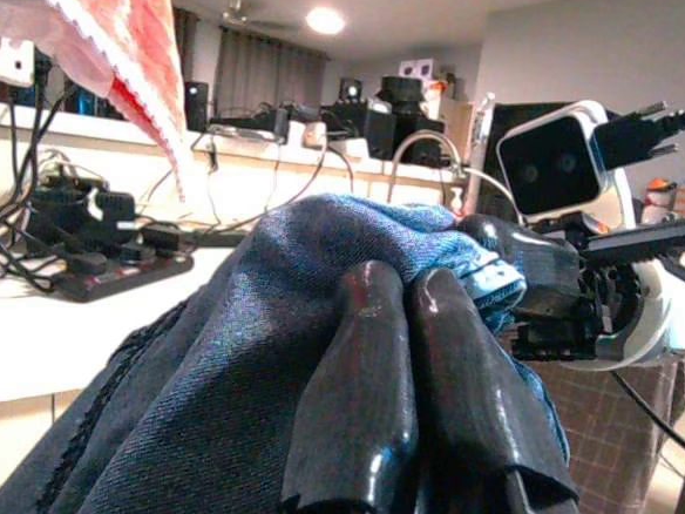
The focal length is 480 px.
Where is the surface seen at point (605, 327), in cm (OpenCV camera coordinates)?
(10.5, 2.8, 18.6)

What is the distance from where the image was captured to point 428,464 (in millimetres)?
59

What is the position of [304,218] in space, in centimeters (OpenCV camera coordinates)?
(-0.9, -0.9, 11.4)

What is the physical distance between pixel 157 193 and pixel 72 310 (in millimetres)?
427

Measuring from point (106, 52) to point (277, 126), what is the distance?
86.0 cm

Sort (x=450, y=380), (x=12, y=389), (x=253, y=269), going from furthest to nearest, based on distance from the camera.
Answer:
1. (x=12, y=389)
2. (x=253, y=269)
3. (x=450, y=380)

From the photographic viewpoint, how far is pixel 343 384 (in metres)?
0.061

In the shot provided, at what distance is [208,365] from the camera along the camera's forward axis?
3.73 inches

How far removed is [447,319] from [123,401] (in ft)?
0.265

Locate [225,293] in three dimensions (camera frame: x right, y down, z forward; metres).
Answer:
(-0.027, 0.008, 0.110)

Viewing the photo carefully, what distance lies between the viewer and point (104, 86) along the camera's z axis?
31.1cm

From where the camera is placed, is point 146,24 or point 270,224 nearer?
point 270,224

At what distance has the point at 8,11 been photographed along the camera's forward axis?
10.08 inches

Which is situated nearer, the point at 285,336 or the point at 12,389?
the point at 285,336

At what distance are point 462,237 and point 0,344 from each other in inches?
20.99

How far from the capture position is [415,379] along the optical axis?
0.069 metres

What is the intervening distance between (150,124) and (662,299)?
316 millimetres

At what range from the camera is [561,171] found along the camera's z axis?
0.207 meters

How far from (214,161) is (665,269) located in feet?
3.048

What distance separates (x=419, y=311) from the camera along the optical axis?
0.265 ft

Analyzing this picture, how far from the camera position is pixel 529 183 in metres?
0.219

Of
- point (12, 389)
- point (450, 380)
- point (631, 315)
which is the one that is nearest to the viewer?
point (450, 380)

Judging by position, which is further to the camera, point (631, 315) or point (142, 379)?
point (631, 315)
